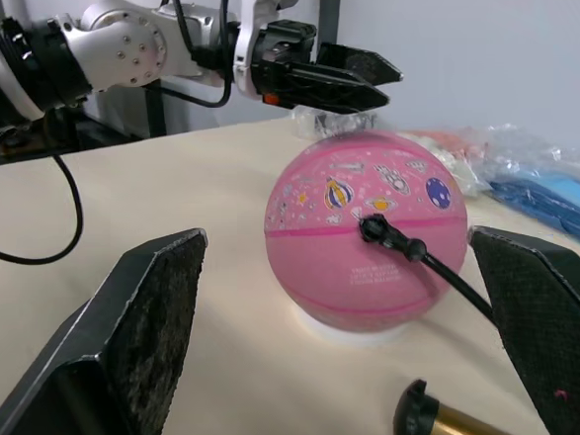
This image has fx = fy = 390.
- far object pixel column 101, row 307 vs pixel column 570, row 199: pixel column 570, row 199
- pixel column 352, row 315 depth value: 28.9 centimetres
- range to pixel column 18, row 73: 26.2 centimetres
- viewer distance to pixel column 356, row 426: 25.6 centimetres
